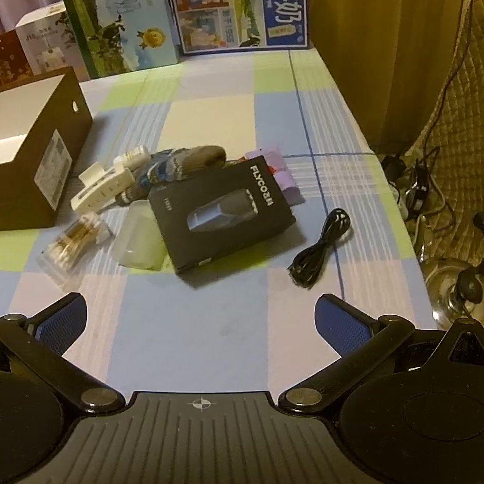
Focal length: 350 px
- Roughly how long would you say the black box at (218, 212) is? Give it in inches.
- 4.8 in.
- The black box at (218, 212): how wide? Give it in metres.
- 0.083 m.
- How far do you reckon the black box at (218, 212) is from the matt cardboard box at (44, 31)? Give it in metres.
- 0.588 m.
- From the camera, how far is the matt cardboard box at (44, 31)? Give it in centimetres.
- 61.4 cm.
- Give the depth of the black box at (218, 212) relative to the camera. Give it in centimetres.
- 33.1 cm.
